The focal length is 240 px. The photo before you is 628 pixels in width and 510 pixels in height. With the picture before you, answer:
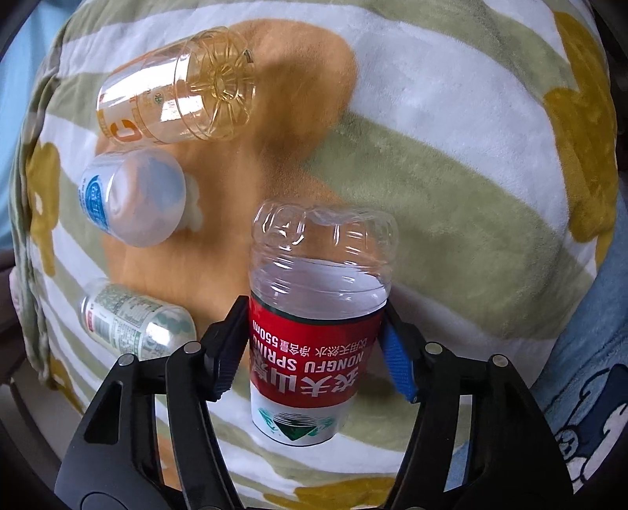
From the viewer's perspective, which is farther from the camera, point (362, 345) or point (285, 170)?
point (285, 170)

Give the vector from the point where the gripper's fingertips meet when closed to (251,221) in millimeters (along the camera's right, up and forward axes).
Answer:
(-36, 46, 4)

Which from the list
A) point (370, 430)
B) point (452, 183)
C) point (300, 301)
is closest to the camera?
point (300, 301)

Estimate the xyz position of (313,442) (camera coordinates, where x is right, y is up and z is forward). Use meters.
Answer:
(0.000, -0.106, 0.094)

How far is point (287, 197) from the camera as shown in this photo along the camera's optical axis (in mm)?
127

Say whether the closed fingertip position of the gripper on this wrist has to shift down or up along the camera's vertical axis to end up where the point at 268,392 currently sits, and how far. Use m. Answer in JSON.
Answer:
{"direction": "down", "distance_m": 0.031}

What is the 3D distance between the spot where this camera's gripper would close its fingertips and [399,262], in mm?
51

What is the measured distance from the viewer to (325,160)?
0.388 feet

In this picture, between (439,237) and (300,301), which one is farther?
(439,237)

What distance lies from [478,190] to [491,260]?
38 mm

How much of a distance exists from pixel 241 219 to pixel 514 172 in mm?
155

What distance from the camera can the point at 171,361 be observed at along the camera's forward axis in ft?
0.21

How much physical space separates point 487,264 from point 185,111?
0.17 metres

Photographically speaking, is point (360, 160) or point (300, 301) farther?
point (360, 160)

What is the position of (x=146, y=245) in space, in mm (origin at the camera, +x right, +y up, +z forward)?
(-107, -3, 128)

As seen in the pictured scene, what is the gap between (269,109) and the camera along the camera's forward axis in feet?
0.38

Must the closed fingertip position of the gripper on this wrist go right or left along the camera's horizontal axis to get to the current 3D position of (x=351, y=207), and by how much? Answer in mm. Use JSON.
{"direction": "right", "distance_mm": 18}

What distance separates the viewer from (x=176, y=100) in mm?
80

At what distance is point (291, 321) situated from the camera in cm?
8.0

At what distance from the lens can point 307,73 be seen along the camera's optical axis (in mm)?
108

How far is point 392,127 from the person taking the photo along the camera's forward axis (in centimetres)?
10.6

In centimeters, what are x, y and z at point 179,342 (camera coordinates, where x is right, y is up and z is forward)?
(-9.5, -7.1, 14.0)

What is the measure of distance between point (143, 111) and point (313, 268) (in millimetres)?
107

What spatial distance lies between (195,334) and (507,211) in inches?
8.76

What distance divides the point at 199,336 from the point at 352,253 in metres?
0.15

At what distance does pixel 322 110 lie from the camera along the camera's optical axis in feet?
0.37

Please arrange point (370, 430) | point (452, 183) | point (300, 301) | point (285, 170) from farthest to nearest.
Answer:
point (370, 430), point (285, 170), point (452, 183), point (300, 301)
